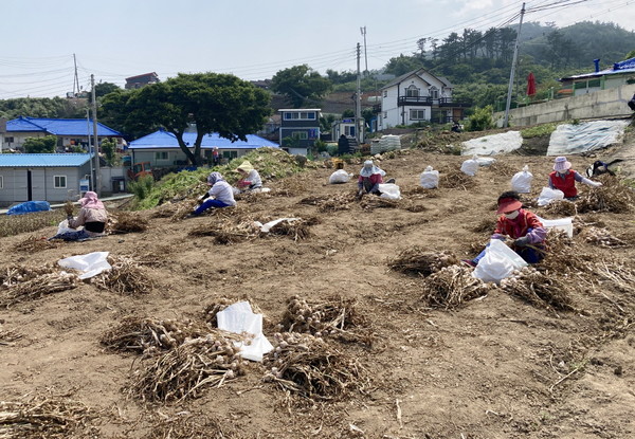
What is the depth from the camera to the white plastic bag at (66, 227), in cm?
838.3
